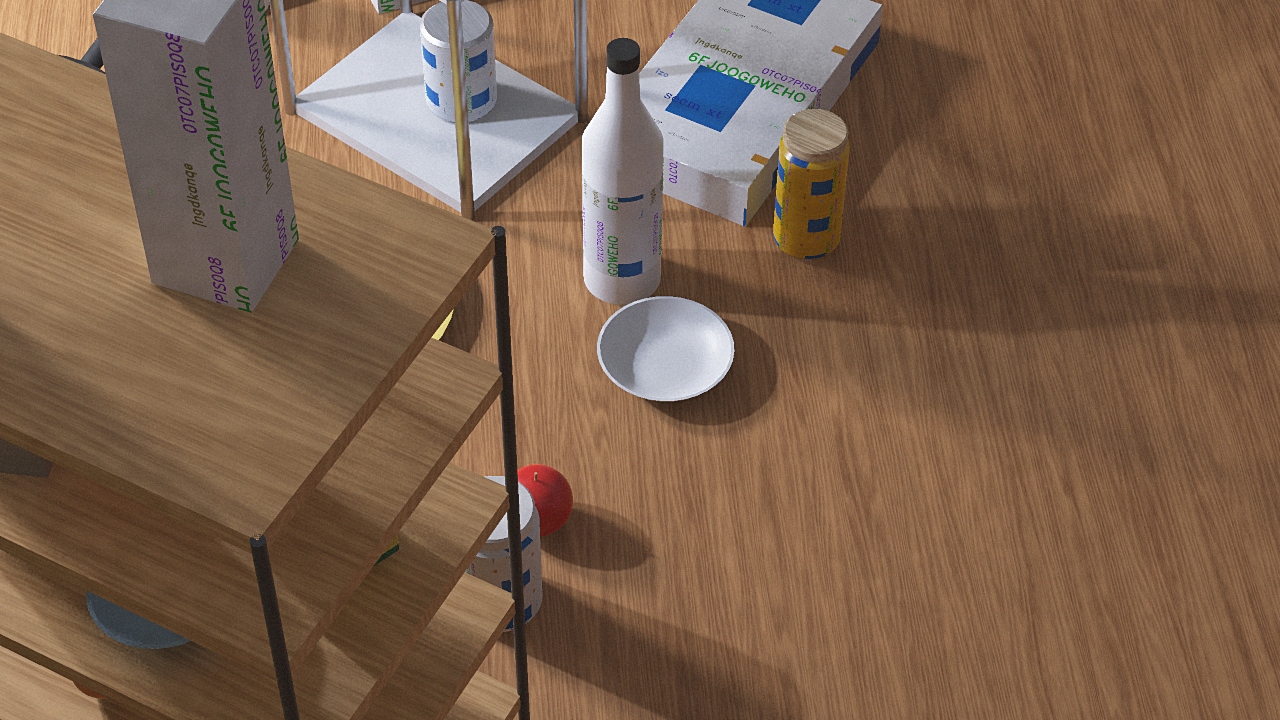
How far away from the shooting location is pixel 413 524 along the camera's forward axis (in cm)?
166.8

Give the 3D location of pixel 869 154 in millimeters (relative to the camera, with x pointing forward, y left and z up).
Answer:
(2486, -237, 212)

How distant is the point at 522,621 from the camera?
71.21 inches

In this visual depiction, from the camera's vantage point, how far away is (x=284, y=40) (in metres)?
2.437

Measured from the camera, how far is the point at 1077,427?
2.256m

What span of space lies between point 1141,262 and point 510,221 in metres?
0.630

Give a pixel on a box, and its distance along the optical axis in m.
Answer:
(201, 142), 1.337 m

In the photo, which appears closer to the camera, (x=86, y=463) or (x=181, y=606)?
(x=86, y=463)

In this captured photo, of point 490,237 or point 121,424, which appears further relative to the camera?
point 490,237

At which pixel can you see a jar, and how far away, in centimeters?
(811, 183), 230.2 centimeters

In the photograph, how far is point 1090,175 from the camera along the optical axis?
246.9cm

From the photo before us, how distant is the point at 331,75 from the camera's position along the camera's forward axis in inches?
99.76

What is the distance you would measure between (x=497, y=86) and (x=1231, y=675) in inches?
38.29

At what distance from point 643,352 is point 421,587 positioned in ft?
2.321

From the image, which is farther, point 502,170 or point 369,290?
point 502,170

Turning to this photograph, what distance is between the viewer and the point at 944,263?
2389 mm

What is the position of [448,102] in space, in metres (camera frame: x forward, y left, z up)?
(2.465, 0.196, 0.263)

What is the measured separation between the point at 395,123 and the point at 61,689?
2.985ft

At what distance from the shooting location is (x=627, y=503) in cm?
219.5
